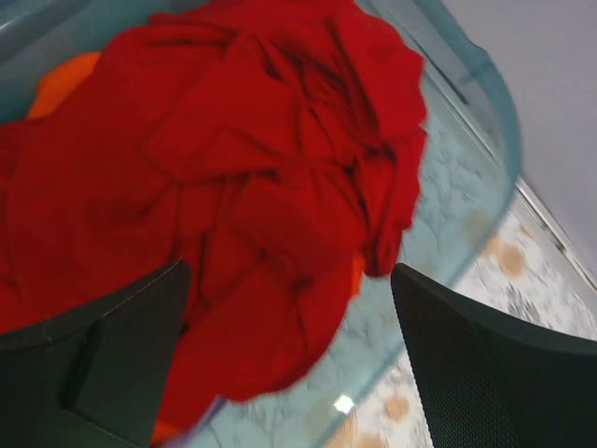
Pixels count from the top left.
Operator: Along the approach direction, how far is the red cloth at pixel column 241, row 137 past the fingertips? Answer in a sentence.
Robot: Counting only the direction the gripper points, the red cloth at pixel column 241, row 137 is ahead of the jaw tips by 2.5 inches.
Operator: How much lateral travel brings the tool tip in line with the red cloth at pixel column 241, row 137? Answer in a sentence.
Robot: The lateral offset of the red cloth at pixel column 241, row 137 from the gripper fingertips is 0.9 inches to the left.
